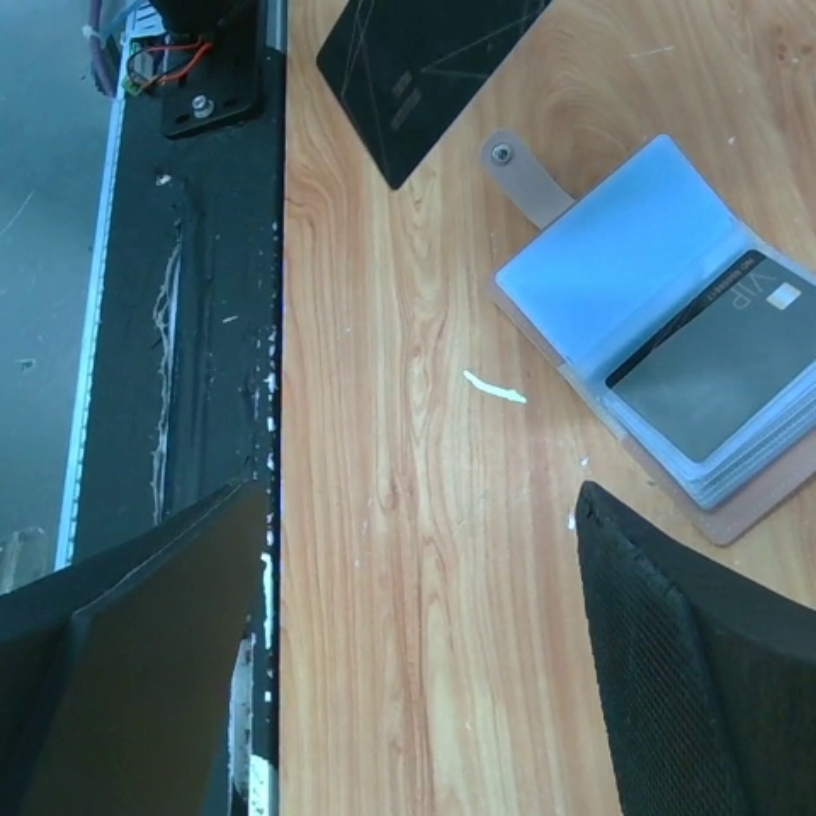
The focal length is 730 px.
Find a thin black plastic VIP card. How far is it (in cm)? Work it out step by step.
Location: (755, 330)
Edges: (650, 423), (809, 281)
Apparent size = √((809 − 650)² + (423 − 281)²) = 213 px
Real size ≈ 8.5 cm
Distance from the camera = focal length × real size ÷ apparent size = 730 × 8.5 ÷ 213 = 29.1 cm
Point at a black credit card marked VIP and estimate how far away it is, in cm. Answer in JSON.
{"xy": [745, 264], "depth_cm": 30.3}
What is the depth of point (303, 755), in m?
0.307
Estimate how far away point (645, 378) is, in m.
0.297
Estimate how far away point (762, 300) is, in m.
0.292
